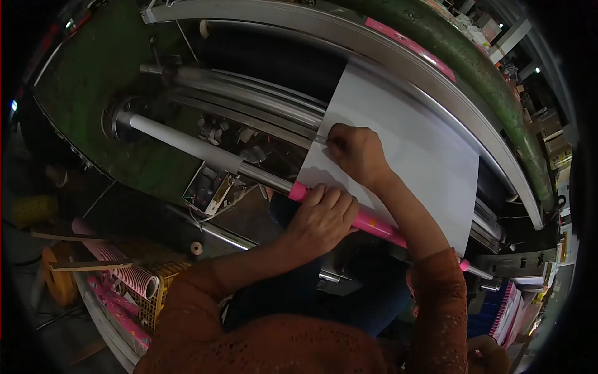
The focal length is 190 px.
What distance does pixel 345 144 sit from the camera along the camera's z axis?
0.890 feet

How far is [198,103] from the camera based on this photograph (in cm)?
33.5

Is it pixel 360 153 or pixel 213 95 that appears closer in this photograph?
pixel 360 153

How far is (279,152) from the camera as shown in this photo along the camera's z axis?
957 millimetres

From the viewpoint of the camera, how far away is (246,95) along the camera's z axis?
1.139ft

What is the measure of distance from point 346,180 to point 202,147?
0.259 meters

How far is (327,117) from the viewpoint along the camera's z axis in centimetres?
33.6

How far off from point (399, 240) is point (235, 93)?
16.74 inches

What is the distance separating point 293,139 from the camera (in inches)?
13.13

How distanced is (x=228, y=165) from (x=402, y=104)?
1.248 ft

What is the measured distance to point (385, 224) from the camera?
281 millimetres

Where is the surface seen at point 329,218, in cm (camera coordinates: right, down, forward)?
(5.1, 3.8, 26.0)

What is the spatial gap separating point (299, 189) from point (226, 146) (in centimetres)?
78.9

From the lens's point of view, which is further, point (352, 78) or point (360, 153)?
point (352, 78)

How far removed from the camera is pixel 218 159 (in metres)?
0.290

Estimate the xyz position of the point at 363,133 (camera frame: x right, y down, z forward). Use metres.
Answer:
(0.101, -0.082, 0.253)

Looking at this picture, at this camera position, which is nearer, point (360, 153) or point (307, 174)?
point (360, 153)

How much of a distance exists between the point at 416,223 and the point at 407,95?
11.99 inches

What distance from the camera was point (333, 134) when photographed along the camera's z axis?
29.2cm

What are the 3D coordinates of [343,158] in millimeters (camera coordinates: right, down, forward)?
(75, -49, 278)

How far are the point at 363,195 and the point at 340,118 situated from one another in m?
0.150
